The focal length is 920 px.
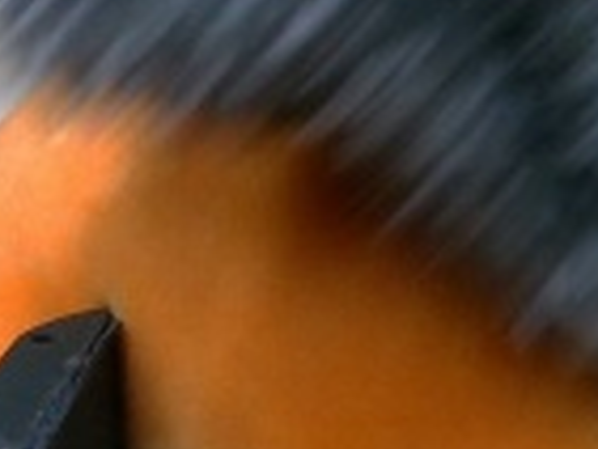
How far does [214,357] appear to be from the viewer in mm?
88

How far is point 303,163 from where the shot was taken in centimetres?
8.5

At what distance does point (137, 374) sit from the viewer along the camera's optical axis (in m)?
0.09

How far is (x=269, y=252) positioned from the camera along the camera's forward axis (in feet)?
0.28

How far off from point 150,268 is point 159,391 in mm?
12

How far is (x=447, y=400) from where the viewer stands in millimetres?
84

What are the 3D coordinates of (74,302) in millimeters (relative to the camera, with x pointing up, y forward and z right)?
(-8, 95, -23)

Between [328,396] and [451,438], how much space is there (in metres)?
0.01

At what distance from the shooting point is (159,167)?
3.54 inches

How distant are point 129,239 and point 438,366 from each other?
33 mm

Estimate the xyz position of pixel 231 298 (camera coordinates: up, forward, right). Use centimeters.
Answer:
(-0.7, 8.7, -0.7)

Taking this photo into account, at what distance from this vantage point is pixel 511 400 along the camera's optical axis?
83 millimetres

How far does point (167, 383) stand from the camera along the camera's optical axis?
0.298 feet

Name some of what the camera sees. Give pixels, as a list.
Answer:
- plush (303, 421)
